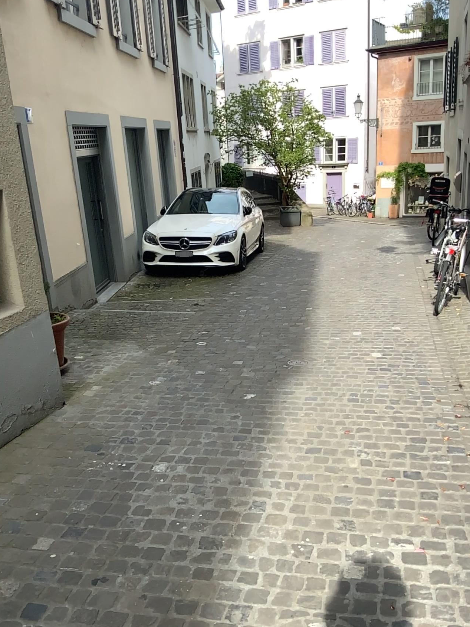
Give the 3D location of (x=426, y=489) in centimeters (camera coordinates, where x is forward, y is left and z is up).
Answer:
(289, -94, -87)

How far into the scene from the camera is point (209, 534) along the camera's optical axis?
8.51 feet

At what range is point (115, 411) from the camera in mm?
4046

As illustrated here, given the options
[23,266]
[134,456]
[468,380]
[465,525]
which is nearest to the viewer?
[465,525]

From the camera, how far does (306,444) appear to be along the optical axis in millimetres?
3428

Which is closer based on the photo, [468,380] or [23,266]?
[23,266]

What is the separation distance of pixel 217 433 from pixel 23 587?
1.53 meters

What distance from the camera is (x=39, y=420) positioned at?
3.97 metres

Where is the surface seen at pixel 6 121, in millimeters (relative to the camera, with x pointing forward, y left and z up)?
(3488, 1334, 1117)

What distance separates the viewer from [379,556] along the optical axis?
2400mm

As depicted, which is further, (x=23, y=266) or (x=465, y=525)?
(x=23, y=266)

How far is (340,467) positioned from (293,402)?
976mm

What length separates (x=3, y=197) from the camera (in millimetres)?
3632

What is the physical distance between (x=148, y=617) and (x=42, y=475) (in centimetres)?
130

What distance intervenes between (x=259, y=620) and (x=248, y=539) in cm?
47

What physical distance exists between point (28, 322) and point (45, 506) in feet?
4.65

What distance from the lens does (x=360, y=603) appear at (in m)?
2.15

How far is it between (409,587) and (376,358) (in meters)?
2.88

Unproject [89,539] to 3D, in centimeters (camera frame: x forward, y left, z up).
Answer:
(260, 64, -99)

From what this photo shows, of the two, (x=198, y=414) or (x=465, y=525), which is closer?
(x=465, y=525)

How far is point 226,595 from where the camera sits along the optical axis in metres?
2.22

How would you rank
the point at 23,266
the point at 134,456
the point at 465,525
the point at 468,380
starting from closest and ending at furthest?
the point at 465,525, the point at 134,456, the point at 23,266, the point at 468,380

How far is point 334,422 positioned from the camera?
3.73m
